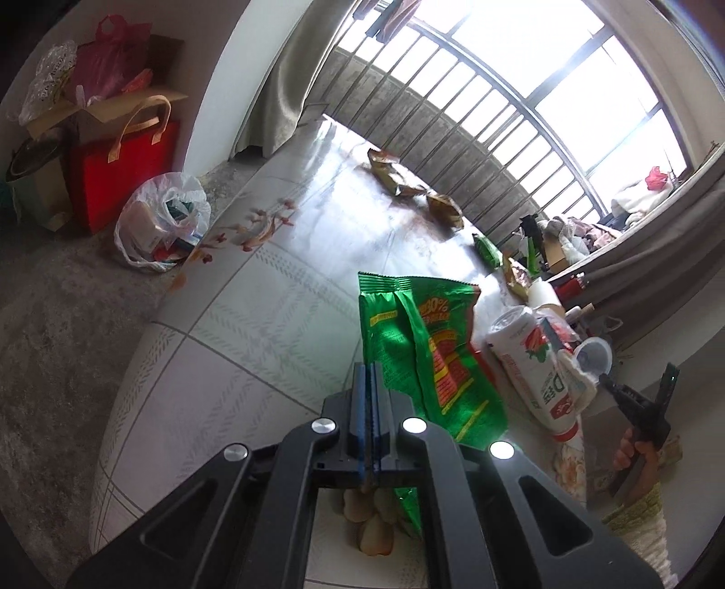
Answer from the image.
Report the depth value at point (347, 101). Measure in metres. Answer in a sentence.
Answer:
That's 1.61 meters.
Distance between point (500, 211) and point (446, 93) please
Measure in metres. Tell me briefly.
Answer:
Roughly 0.98 meters.
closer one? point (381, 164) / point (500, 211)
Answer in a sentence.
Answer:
That's point (381, 164).
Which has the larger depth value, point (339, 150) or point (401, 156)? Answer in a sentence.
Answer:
My answer is point (401, 156).
